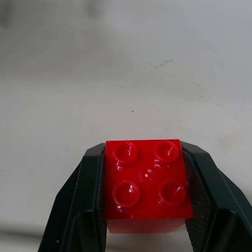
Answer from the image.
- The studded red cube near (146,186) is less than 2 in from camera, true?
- No.
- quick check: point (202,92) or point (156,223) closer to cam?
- Point (156,223).
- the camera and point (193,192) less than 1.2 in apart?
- No.
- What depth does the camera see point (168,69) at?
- 7 in.
